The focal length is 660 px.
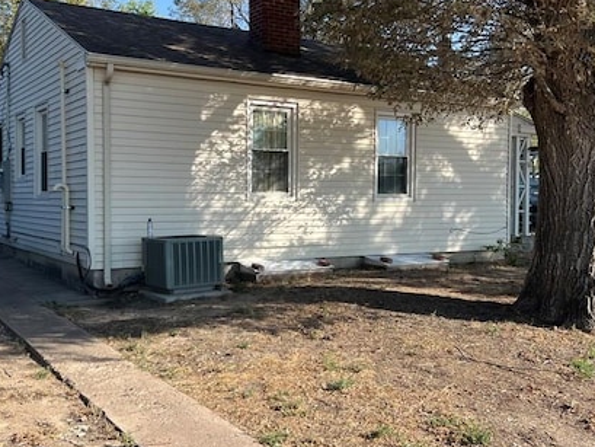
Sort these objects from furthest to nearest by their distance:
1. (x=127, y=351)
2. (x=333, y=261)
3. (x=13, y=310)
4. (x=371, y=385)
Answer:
(x=333, y=261), (x=13, y=310), (x=127, y=351), (x=371, y=385)

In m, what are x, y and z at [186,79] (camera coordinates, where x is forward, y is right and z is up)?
(9.33, -1.58, 2.05)

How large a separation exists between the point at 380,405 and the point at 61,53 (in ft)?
24.5

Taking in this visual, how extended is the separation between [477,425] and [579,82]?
4008mm

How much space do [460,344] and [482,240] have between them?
22.9ft

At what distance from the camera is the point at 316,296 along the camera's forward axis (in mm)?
8596

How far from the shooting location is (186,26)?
1188cm

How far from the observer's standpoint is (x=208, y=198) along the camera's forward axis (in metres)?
9.72

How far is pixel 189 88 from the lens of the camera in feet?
30.8

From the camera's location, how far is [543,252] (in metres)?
7.24

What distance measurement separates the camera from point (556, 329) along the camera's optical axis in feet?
22.0

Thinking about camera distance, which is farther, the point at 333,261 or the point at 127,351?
the point at 333,261

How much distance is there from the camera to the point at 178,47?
1010cm

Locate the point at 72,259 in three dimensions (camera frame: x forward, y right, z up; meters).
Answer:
(9.37, -3.23, -0.52)

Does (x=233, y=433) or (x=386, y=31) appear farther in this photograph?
(x=386, y=31)

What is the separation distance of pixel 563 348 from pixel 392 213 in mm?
5751

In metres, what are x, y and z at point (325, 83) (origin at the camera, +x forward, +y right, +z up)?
(10.37, 0.43, 2.20)

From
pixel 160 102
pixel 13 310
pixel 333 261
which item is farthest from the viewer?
pixel 333 261

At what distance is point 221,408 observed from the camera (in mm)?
4454

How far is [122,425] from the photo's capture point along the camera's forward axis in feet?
13.5

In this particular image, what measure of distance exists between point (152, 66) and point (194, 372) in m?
4.93

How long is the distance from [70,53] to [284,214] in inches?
156

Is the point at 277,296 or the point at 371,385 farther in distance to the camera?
the point at 277,296
